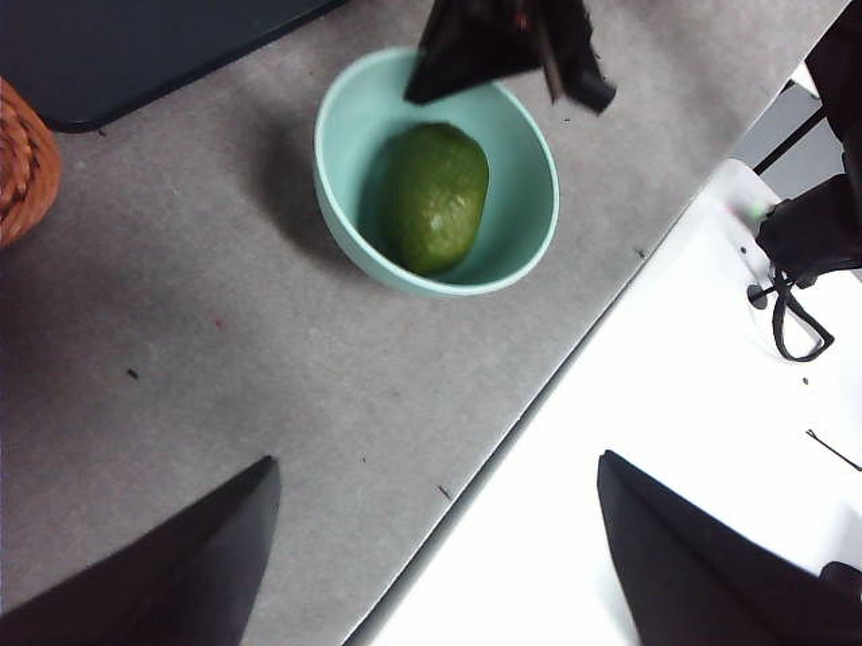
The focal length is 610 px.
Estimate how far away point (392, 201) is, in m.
0.316
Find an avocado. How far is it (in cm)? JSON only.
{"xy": [435, 197], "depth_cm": 30.7}
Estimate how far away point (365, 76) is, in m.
0.291
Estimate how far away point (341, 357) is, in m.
0.317
